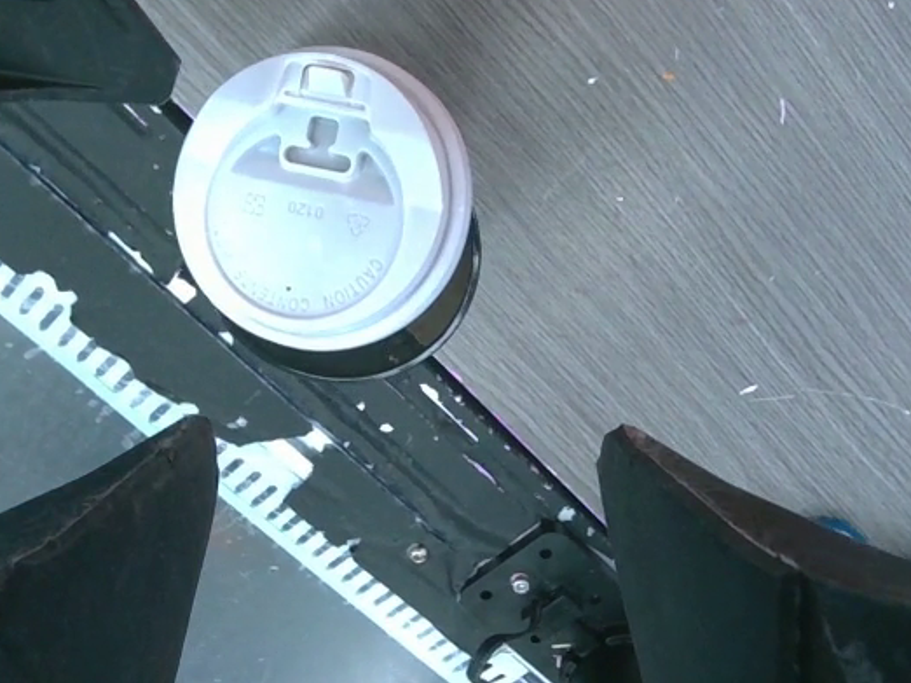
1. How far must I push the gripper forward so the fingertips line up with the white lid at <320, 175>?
0.095 metres
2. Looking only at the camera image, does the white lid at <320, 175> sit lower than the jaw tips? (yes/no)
no
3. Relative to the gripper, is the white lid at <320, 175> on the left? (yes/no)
yes
